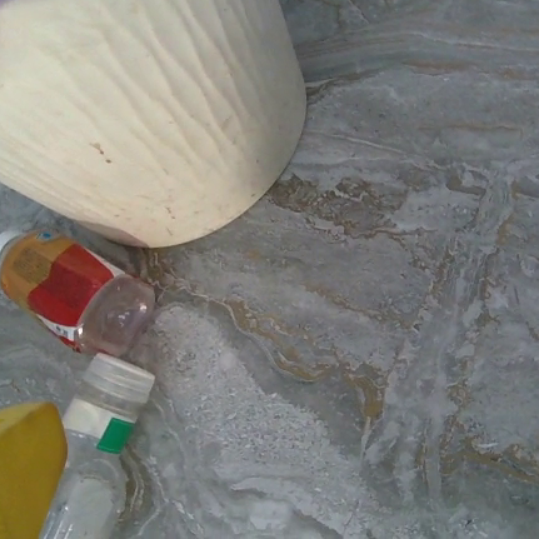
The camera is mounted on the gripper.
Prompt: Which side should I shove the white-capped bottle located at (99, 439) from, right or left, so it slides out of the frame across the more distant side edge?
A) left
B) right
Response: A)

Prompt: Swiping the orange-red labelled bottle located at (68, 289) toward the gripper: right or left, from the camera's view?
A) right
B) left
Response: A)

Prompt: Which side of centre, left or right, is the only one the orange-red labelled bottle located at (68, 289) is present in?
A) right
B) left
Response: B)

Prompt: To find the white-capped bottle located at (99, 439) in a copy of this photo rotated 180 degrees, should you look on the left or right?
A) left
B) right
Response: B)

